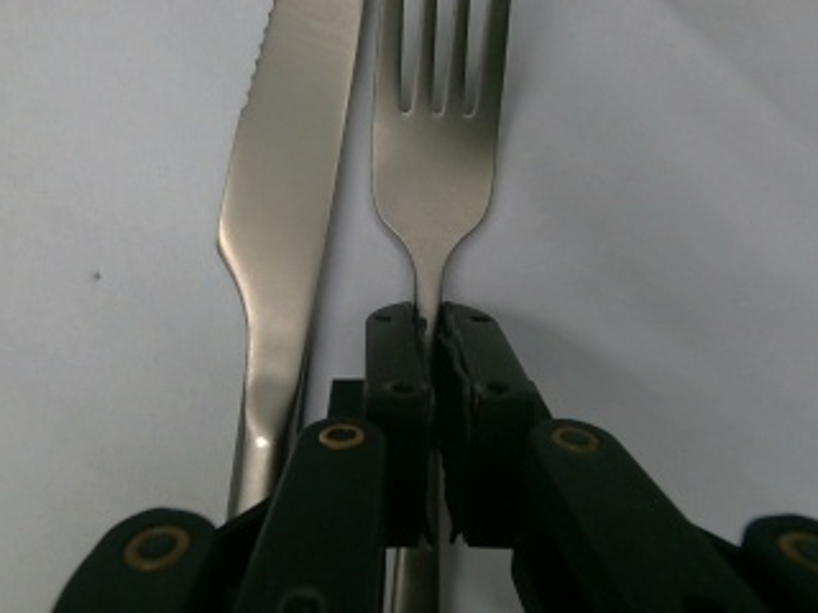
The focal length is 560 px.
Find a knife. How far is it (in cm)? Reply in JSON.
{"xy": [290, 134], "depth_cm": 10.6}
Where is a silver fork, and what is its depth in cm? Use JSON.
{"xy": [435, 144], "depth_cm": 8.6}
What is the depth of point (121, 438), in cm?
11.1
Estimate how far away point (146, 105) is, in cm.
10.7
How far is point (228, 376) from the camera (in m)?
0.109
